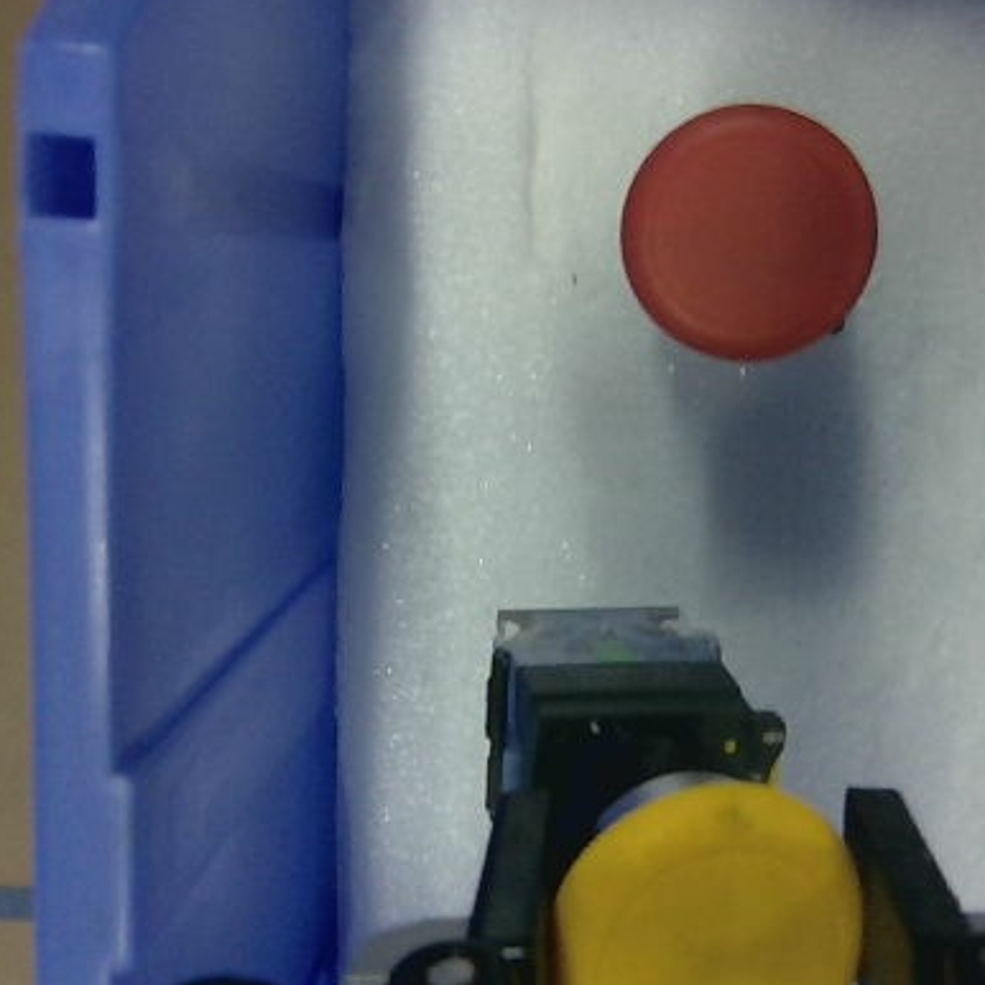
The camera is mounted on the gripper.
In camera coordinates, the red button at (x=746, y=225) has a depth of 185 mm.
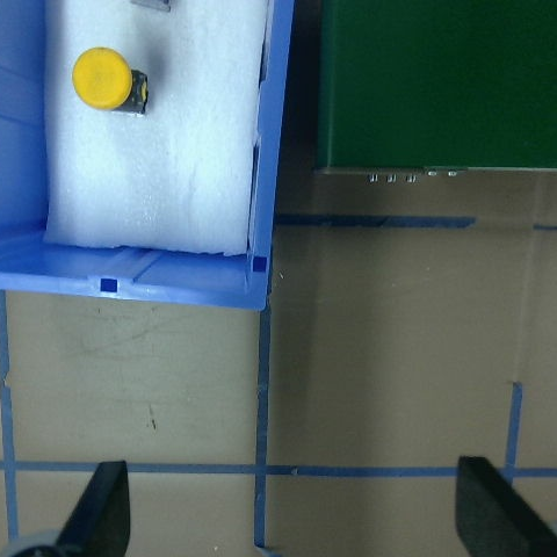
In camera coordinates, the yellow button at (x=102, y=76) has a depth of 353 mm.
